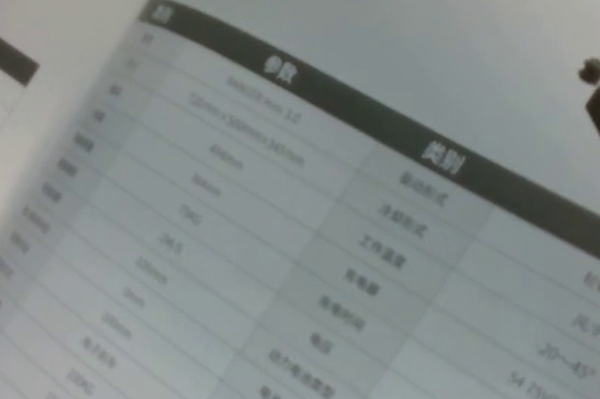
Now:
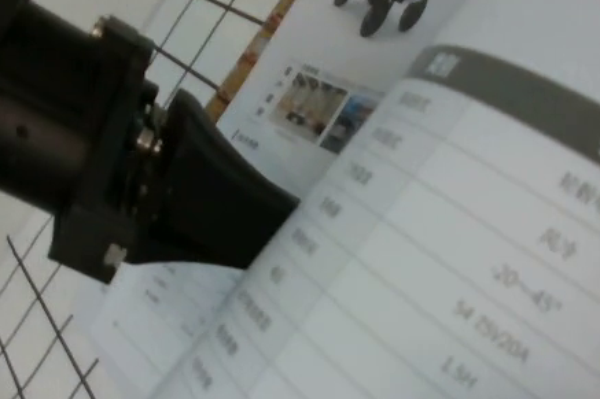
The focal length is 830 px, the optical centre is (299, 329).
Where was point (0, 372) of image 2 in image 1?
out of view
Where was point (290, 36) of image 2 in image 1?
out of view
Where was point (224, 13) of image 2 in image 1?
out of view
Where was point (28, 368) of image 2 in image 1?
out of view
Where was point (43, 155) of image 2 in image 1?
out of view
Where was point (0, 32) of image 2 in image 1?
out of view
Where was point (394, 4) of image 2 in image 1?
out of view
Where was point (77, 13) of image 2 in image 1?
out of view
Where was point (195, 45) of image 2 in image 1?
out of view
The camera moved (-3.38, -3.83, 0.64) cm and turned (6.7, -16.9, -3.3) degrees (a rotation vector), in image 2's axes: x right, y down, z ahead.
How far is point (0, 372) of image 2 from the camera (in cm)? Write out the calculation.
In image 1: out of view, so can't triangulate
Depth ≈ 48.7 cm
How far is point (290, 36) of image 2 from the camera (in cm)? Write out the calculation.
In image 1: out of view, so can't triangulate
Depth ≈ 40.6 cm
